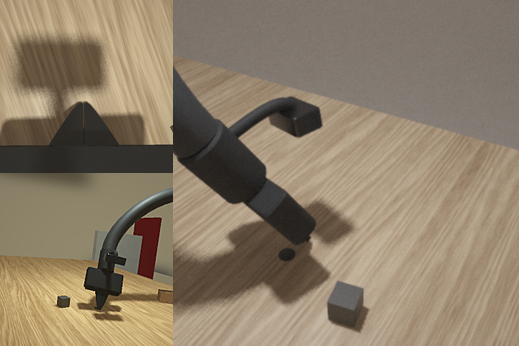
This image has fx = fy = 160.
Give the depth of point <88, 68> relative to the camera. In inches, please. A rough figure will do.
Answer: 6 inches
the depth at point <142, 23>? In inches, please. A rough figure will do.
Answer: 7 inches
Tell me how far it is between point <165, 98> and point <149, 115>. In inches, please. A rough figure will do.
Answer: 1 inch
Depth of point <55, 57> from the viewer? In inches, please. A rough figure will do.
Answer: 6 inches
please estimate depth for point <50, 57>
In inches, please. A rough figure will do.
Answer: 6 inches
